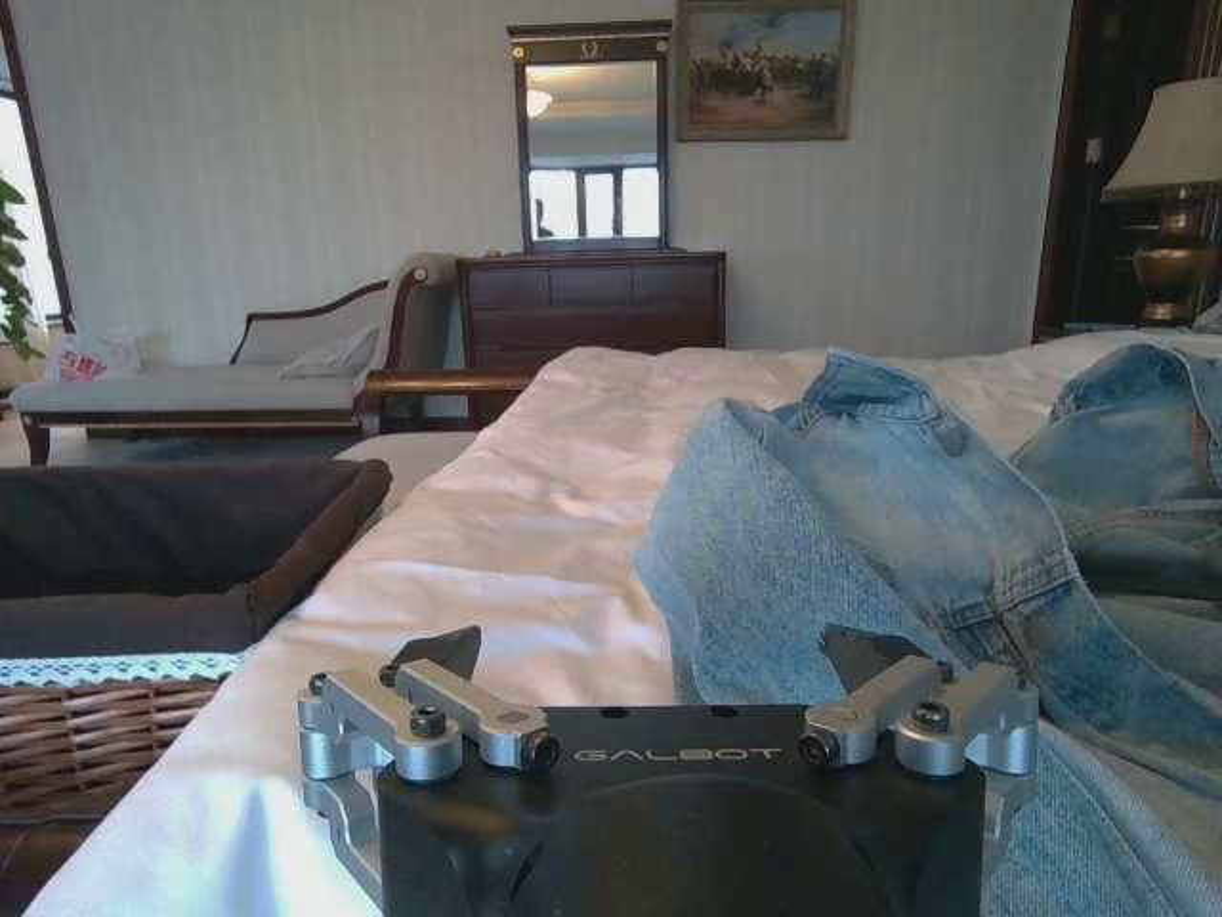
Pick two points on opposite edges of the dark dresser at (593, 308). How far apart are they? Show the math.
Actual span ≈ 112.6 cm
Opposite edges: (463, 313), (725, 304)
Span in pixels = √((725 − 463)² + (313 − 304)²) = 262 px
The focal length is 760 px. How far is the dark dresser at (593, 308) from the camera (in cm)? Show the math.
Depth = focal length × actual span ÷ span in pixels = 760 × 112.6 ÷ 262 = 326.6 cm
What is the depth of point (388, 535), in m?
0.55
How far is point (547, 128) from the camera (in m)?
3.47
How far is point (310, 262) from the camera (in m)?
3.68
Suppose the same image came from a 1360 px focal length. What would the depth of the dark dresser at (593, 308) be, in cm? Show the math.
Depth = focal length × actual span ÷ span in pixels = 1360 × 112.6 ÷ 262 = 584.5 cm
